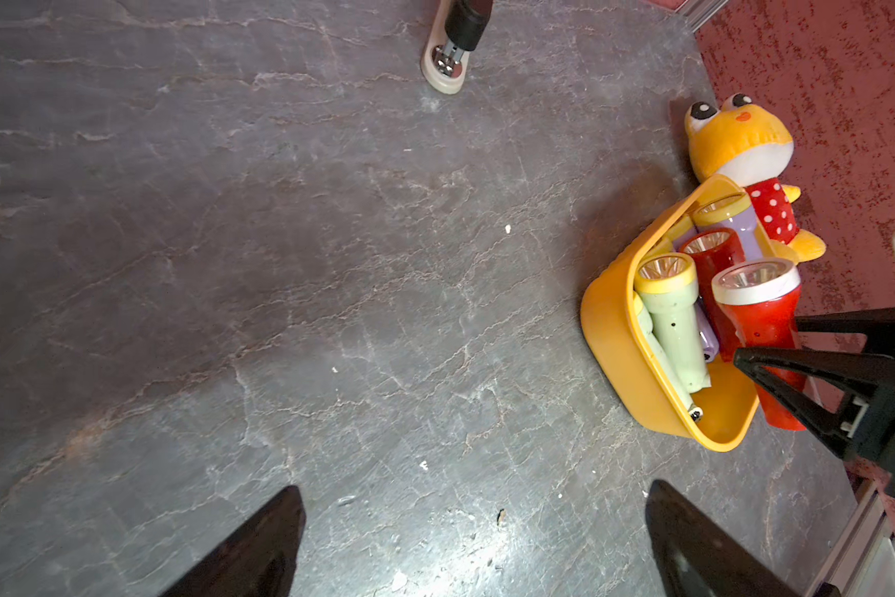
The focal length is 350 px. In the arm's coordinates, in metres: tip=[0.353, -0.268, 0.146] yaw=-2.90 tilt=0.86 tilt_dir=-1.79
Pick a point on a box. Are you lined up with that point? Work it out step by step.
Box: pixel (625, 341)
Where the gripper would land if lowered straight down: (374, 451)
Gap right in the picture ≈ 0.168 m
Gap up in the picture ≈ 0.068 m
Picture right, in the arm's axes = (cos(yaw), sin(yaw)) = (cos(-2.90), sin(-2.90)) = (-0.971, -0.239)
Picture up, in the arm's axes = (-sin(yaw), cos(yaw)) = (0.239, -0.971)
Move = gap right × picture right + gap up × picture up = 0.168 × (-0.971, -0.239) + 0.068 × (0.239, -0.971) = (-0.147, -0.106) m
New position = tip + move = (0.353, -0.268) + (-0.147, -0.106) = (0.206, -0.374) m
Length of the move = √((-0.147)² + (-0.106)²) = 0.181 m
Lined up (within 0.02 m)? 0.181 ≥ 0.02, so no
